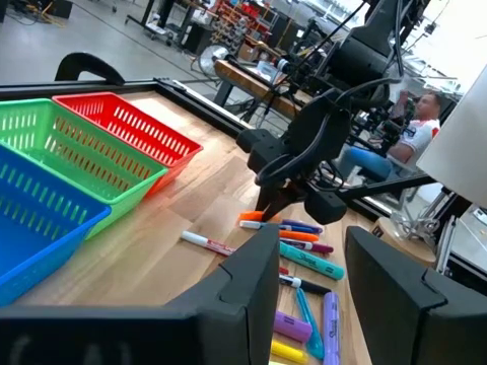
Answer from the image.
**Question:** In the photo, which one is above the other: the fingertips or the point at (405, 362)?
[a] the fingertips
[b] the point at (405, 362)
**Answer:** [a] the fingertips

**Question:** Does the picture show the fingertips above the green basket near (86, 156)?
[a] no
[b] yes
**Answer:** [a] no

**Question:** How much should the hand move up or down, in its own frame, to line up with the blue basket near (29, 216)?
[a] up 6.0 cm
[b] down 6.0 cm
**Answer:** [b] down 6.0 cm

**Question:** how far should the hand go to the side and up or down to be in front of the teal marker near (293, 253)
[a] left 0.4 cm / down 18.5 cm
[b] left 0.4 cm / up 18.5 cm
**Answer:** [a] left 0.4 cm / down 18.5 cm

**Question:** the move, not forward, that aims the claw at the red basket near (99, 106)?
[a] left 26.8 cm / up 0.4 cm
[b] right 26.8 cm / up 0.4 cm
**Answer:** [a] left 26.8 cm / up 0.4 cm

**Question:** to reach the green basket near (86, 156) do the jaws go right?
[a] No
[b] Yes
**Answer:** [a] No

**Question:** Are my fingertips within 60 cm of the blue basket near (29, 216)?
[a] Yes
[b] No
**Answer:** [a] Yes

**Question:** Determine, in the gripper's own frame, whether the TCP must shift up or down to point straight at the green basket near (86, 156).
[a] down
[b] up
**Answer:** [a] down

